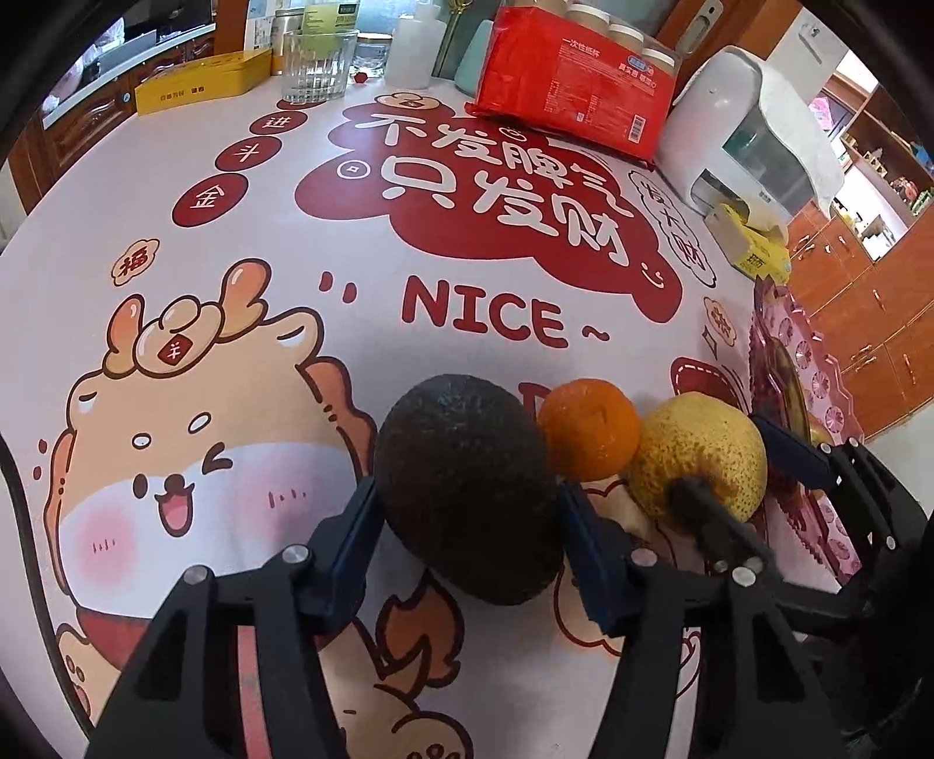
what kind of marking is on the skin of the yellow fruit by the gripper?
It has small brown speckles all over its yellow skin.
In this image, which is closer: the printed tablecloth @ (234, 234) or the avocado @ (467, 488)?
avocado
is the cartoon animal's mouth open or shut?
The cartoon animal's mouth is open in a smile.
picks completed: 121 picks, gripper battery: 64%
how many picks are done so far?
121 picks
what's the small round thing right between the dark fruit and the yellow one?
a small orange citrus fruit
Jaw opening for the avocado @ (467, 488)? Measure in centimetres. Digits only.
5
